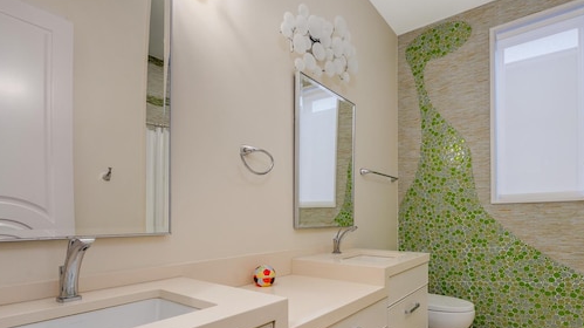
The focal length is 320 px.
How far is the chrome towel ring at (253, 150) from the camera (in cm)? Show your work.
Opposite edges: (241, 160), (274, 160)
Physical size ~ 14.9 cm
Size in pixels = 274 - 241 = 33 px
Depth = focal length * physical size / size in pixels = 320 * 14.9 / 33 = 144.5 cm
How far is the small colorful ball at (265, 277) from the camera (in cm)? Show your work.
Opposite edges: (252, 275), (275, 275)
Physical size ~ 9.8 cm
Size in pixels = 275 - 252 = 23 px
Depth = focal length * physical size / size in pixels = 320 * 9.8 / 23 = 136.3 cm
